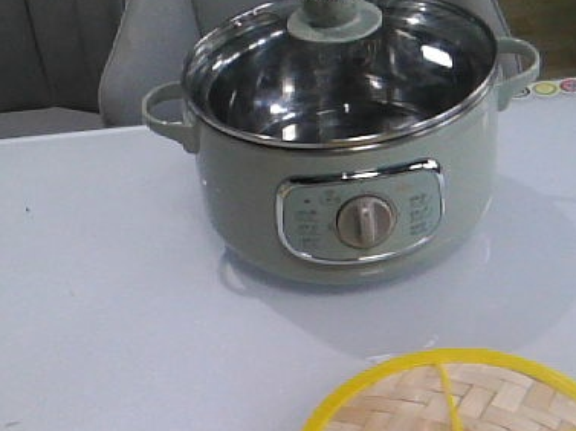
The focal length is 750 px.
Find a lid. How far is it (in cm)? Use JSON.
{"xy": [402, 40], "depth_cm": 59.1}
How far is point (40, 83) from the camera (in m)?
1.472
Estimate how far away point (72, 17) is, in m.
1.344
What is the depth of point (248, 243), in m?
0.583
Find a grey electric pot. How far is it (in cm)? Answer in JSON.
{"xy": [375, 138], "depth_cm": 49.7}
